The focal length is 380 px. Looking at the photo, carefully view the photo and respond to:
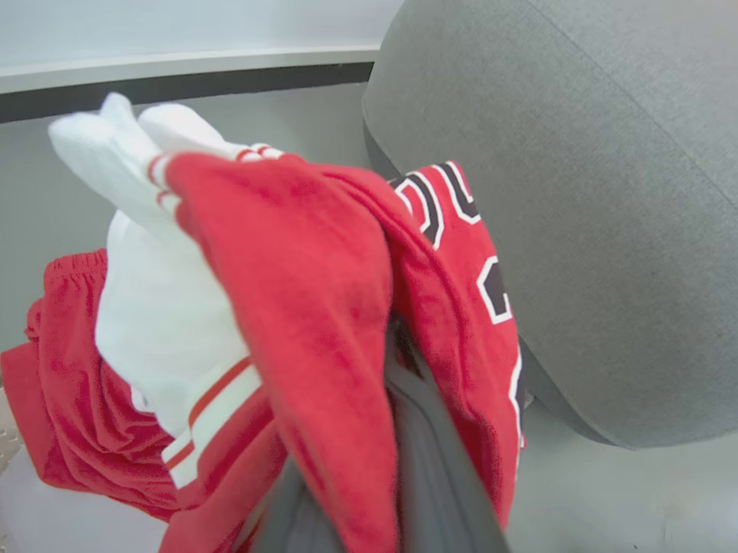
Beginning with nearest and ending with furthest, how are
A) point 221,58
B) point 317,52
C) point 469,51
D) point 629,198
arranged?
1. point 629,198
2. point 469,51
3. point 221,58
4. point 317,52

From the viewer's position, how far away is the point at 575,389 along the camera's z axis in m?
0.39

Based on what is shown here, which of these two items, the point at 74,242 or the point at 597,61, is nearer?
the point at 597,61

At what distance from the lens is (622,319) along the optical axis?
330mm

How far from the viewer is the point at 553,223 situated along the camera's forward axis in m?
0.35

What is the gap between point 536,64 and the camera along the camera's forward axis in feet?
1.10

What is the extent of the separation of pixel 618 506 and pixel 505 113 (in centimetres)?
51.8

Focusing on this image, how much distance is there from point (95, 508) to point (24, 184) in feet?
1.25

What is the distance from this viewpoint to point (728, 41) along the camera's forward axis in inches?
14.33

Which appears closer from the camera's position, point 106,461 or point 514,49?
point 106,461

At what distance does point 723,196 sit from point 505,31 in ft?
0.75

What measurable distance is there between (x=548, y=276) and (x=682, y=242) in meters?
0.11

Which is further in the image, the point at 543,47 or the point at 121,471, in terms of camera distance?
the point at 543,47

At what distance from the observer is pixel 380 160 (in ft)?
1.73

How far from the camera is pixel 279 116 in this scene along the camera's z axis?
0.63 meters

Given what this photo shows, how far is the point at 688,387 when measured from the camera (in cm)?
30.7

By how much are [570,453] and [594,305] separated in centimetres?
26.7

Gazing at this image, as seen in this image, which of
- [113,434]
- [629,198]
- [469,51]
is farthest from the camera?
[469,51]

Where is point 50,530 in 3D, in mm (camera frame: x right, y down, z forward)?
(-232, 185, 251)

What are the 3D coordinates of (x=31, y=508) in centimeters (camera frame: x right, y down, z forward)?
(-24.5, 16.8, 25.0)

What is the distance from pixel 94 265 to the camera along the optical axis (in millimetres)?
227

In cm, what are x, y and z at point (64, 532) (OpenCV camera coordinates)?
(-22.4, 18.8, 25.3)

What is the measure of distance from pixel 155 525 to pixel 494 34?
0.51 meters
